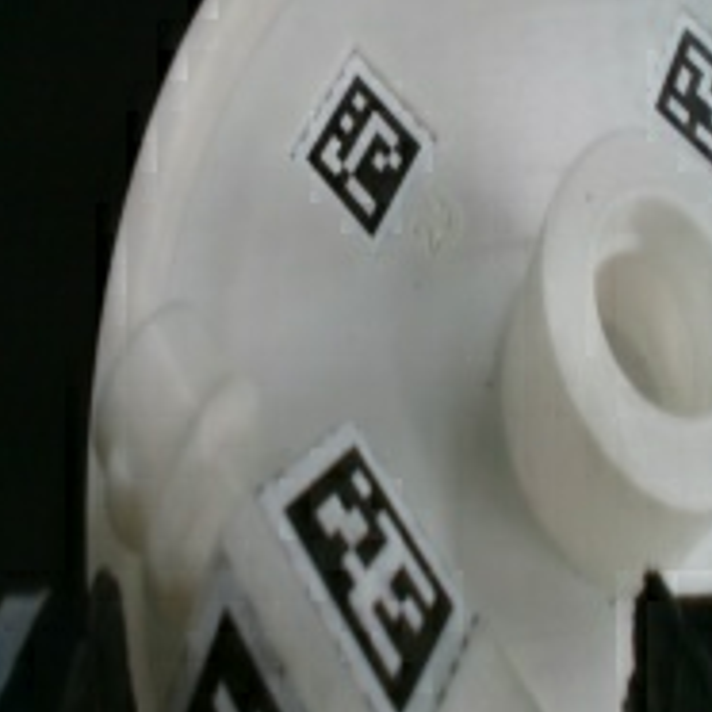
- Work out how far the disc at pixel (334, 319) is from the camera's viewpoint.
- 13.2 cm
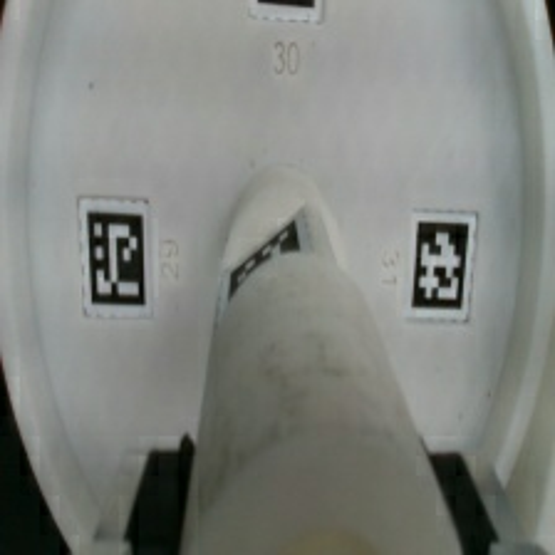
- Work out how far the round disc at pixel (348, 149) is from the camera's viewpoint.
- 14.5 cm
